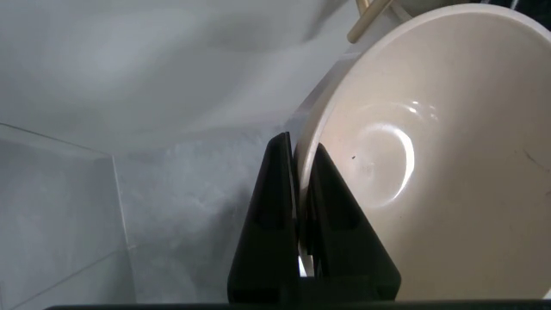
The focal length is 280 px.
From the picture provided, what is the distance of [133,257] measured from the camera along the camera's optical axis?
0.690 meters

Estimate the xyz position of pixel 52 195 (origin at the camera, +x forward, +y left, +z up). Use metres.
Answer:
(0.411, 0.331, -0.055)

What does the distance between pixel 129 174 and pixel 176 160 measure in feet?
0.391

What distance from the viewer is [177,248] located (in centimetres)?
71.5

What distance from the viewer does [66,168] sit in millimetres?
457

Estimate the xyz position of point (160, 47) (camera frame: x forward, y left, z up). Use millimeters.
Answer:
(249, 102, 99)

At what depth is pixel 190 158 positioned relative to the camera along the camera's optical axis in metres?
0.722

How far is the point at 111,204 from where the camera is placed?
62.7 centimetres

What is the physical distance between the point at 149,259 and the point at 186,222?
0.128 metres

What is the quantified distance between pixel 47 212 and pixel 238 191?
420 mm

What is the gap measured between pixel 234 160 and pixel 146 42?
520 mm

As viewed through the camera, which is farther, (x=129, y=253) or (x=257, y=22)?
(x=129, y=253)

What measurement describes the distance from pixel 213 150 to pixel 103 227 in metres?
0.300

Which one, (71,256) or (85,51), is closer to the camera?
(85,51)

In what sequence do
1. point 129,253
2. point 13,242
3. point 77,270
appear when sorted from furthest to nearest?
point 129,253, point 77,270, point 13,242

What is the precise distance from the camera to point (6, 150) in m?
0.331

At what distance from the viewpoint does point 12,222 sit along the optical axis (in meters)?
0.324

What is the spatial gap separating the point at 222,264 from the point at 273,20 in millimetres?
647

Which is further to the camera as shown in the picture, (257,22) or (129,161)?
(129,161)

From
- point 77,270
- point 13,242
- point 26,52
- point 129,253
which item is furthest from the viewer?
point 129,253

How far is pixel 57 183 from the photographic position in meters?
0.425

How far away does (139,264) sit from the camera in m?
0.694

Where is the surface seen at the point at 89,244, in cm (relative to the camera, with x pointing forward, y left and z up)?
(49.8, 33.5, -15.4)
